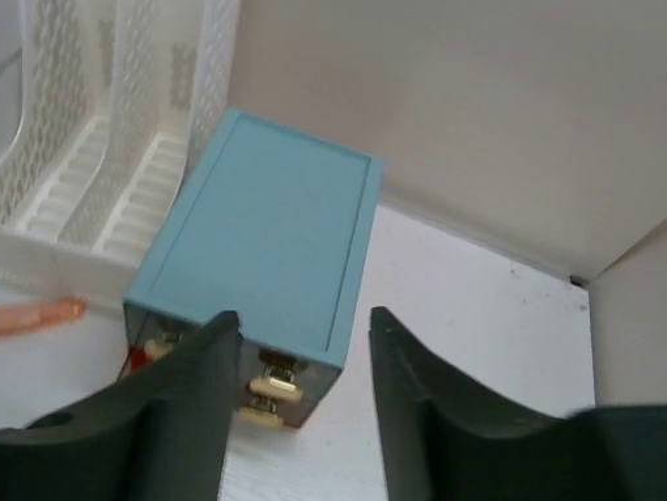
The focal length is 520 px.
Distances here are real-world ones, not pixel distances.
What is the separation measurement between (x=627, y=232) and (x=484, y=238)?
16.9cm

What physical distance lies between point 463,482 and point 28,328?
504 mm

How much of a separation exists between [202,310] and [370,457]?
0.759 feet

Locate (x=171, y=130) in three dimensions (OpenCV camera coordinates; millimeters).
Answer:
(-199, -148, 633)

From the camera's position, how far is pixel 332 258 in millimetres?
424

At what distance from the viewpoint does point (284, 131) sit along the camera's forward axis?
497mm

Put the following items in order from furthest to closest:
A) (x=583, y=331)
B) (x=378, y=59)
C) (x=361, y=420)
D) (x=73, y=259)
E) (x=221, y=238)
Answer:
(x=583, y=331) → (x=378, y=59) → (x=361, y=420) → (x=73, y=259) → (x=221, y=238)

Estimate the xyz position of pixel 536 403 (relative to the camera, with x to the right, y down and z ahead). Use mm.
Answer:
(223, 168, 567)

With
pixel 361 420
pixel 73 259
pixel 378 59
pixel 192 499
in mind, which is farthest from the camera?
pixel 378 59

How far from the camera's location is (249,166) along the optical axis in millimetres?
456

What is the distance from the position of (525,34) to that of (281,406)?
1.355 feet

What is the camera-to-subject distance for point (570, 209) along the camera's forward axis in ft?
2.090

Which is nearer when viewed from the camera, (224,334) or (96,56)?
(224,334)

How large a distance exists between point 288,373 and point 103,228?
11.37 inches

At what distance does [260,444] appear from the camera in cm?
46.2

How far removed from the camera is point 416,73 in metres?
0.558

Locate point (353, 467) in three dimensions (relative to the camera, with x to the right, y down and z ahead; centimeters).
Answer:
(1.9, 19.9, 47.2)

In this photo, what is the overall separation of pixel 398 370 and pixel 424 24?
19.45 inches

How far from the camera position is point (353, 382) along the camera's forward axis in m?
0.524

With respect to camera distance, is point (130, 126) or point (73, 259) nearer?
point (73, 259)

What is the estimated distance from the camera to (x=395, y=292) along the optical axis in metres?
0.607

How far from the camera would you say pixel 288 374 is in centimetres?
38.2

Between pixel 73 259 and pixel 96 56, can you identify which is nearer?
pixel 73 259
